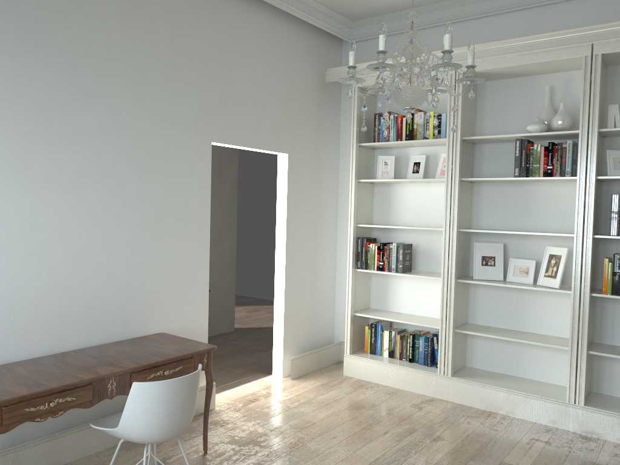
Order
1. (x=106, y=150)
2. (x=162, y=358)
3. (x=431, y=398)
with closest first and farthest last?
(x=162, y=358) < (x=106, y=150) < (x=431, y=398)

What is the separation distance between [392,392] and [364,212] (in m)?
1.63

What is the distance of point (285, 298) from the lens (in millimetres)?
4807

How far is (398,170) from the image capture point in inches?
197

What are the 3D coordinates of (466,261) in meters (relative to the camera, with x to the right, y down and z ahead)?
(1.33, 0.25, 4.55)

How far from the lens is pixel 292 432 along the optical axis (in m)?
3.66

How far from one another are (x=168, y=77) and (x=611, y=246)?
11.2ft

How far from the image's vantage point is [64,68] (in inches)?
122

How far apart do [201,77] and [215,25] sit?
17.2 inches

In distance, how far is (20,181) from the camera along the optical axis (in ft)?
9.61

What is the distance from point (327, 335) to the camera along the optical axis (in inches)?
211

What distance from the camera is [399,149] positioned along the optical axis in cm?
500

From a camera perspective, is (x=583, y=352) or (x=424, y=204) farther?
(x=424, y=204)

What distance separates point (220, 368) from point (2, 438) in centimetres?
229

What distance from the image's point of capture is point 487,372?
177 inches

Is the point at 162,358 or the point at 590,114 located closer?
the point at 162,358

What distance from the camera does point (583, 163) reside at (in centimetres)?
372

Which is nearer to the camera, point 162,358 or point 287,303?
point 162,358

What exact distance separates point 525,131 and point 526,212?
0.66 metres

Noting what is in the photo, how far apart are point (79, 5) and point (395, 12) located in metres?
2.84

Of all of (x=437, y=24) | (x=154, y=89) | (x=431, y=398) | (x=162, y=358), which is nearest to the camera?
(x=162, y=358)

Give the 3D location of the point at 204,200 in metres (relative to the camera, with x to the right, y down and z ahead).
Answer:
(-0.79, -0.24, 3.99)

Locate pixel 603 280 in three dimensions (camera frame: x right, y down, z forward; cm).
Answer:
(204, 33, 373)
